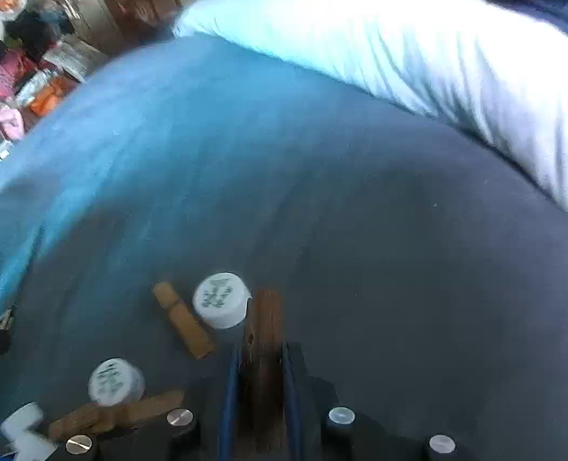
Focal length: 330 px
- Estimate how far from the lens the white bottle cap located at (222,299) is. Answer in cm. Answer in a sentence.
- The z-distance from the camera to the white bottle cap located at (222,299) is 17.4 centimeters.
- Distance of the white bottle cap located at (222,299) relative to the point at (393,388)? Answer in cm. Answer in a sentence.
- The white bottle cap located at (222,299) lies at a distance from the point at (393,388) of about 10.0 centimeters.
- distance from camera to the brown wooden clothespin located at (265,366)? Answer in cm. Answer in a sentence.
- The image puts the brown wooden clothespin located at (265,366) at a depth of 10.7 centimeters.
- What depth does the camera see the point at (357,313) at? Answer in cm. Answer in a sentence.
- From where the picture was taken, the point at (357,313) is about 15.9 centimeters away.
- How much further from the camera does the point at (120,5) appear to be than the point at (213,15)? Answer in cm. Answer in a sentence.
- From the viewpoint, the point at (120,5) is farther than the point at (213,15) by approximately 163.6 centimeters.
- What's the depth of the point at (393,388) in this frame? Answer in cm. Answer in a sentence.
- The point at (393,388) appears at a camera distance of 12.7 centimeters.
